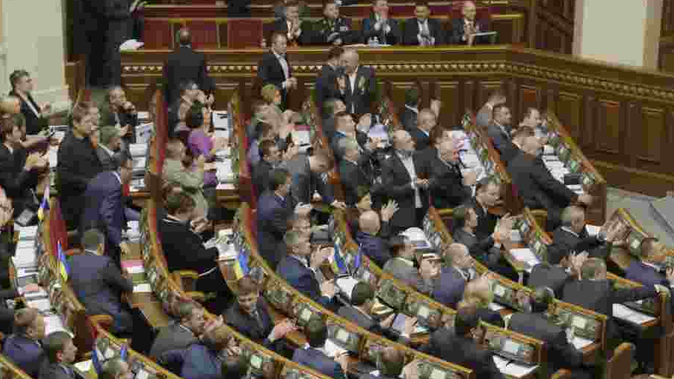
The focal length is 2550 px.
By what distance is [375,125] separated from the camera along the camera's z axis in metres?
23.9

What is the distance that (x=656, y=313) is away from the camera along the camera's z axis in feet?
53.5

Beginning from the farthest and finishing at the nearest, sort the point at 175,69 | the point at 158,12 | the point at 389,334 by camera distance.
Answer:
1. the point at 158,12
2. the point at 175,69
3. the point at 389,334

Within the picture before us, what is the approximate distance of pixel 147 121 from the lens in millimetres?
23715

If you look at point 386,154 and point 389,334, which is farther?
point 386,154

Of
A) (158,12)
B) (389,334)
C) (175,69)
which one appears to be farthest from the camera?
(158,12)

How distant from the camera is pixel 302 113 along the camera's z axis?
23733 millimetres

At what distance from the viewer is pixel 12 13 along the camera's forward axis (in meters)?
26.4

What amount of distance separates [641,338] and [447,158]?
13.0ft

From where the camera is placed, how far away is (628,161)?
24253mm

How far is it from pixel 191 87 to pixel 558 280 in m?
5.93

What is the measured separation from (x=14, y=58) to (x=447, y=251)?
11452 mm

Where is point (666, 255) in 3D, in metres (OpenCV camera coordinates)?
(2.20, 0.44, 17.00)

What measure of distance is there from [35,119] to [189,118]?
1.50 m

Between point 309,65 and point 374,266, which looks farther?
point 309,65

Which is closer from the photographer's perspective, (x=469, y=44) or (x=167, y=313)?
(x=167, y=313)

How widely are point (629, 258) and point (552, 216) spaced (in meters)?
1.87

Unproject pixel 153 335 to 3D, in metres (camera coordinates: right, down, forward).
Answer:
(-1.10, 0.88, 15.33)

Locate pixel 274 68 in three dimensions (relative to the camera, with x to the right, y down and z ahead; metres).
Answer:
(-0.59, -1.15, 24.17)

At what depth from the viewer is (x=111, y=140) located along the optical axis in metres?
18.3

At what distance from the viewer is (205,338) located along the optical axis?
13.4 m

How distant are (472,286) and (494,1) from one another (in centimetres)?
1578

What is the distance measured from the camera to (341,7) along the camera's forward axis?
2831 centimetres
